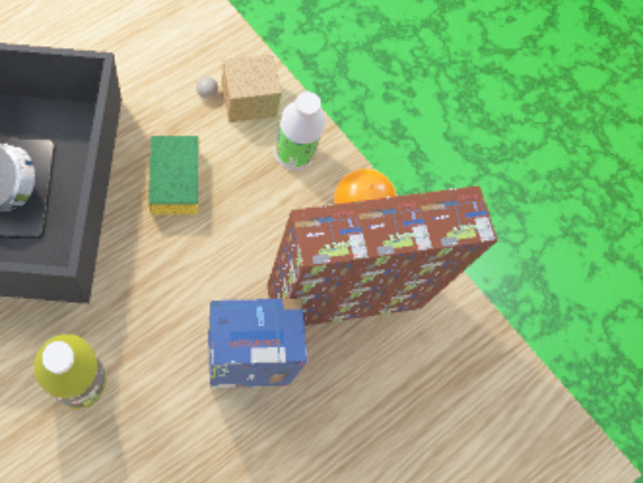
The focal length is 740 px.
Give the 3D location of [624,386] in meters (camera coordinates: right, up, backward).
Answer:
(0.738, -0.353, -1.991)

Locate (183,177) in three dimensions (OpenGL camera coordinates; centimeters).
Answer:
(-18.1, 8.4, -94.7)

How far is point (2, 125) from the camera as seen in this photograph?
3.181 feet

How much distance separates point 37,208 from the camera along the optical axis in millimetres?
931

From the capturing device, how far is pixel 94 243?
2.961 feet

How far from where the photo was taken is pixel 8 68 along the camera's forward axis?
92.2 cm

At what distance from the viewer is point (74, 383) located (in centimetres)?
76.5

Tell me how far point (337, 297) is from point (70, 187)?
39.5 centimetres

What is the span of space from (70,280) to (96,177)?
133 mm

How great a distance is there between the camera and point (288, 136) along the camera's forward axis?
93.7 centimetres

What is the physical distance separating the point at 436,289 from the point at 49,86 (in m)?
0.574

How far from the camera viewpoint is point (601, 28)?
93.37 inches

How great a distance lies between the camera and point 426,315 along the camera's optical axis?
0.981m

